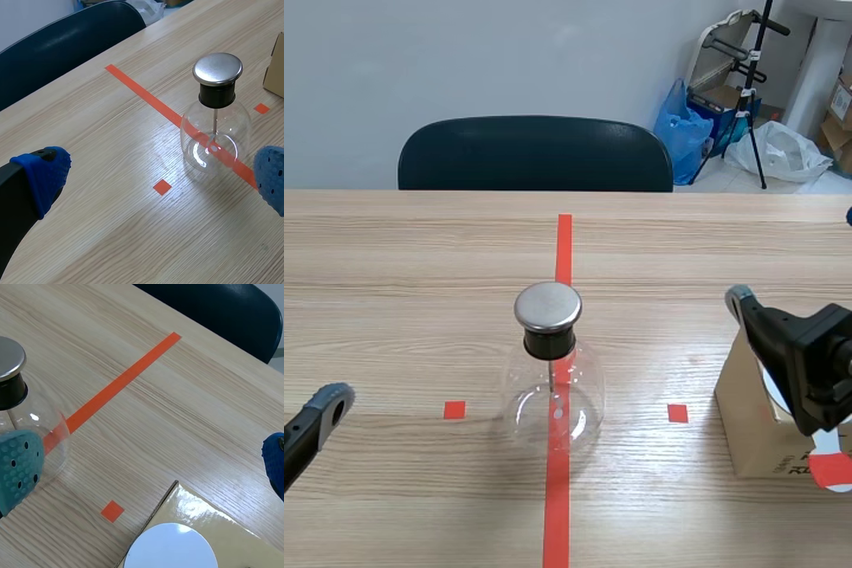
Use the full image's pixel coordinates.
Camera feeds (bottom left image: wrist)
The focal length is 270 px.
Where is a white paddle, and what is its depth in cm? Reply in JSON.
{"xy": [171, 565], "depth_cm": 19.5}
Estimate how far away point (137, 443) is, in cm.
36.1
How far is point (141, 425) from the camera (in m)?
0.38
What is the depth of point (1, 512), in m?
0.09
